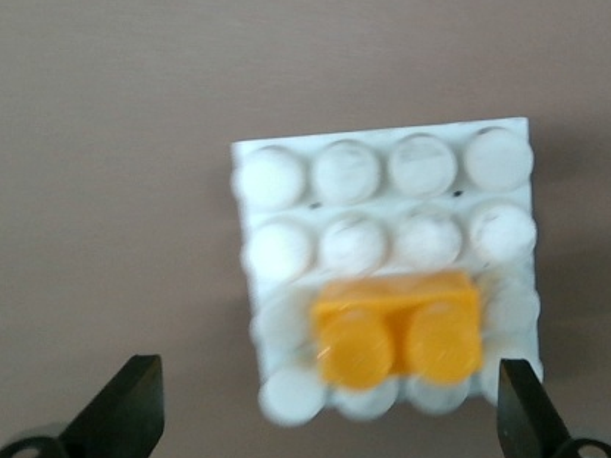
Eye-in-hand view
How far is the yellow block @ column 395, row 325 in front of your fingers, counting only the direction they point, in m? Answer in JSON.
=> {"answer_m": 0.044}
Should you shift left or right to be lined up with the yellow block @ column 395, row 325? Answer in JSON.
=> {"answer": "right"}
